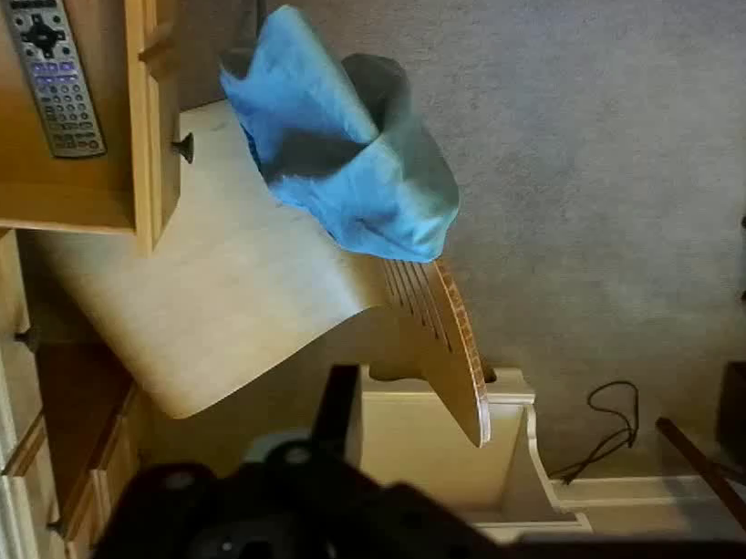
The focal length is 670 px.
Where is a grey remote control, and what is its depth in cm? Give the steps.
Location: (49, 68)
Opposite edges: (24, 69), (78, 52)
Apparent span = sqrt((78 - 24)^2 + (69 - 52)^2) = 57 px
True span: about 5.4 cm
Distance = focal length * true span / apparent span = 670 * 5.4 / 57 = 63.5 cm
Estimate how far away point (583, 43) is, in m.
1.336
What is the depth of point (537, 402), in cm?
175.7
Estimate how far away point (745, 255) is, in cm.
163.3
